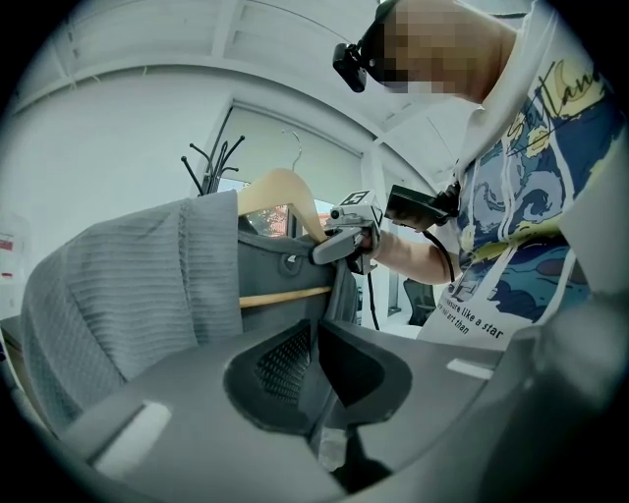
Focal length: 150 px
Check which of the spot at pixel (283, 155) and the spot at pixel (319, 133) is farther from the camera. The spot at pixel (319, 133) lies farther out.
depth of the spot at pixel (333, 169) I'd say 1368 mm.
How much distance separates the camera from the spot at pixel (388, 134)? 1352 mm from the camera.
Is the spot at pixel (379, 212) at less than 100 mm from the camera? Nope
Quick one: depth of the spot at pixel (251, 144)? 990 mm, roughly.
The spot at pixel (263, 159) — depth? The depth is 1038 mm.
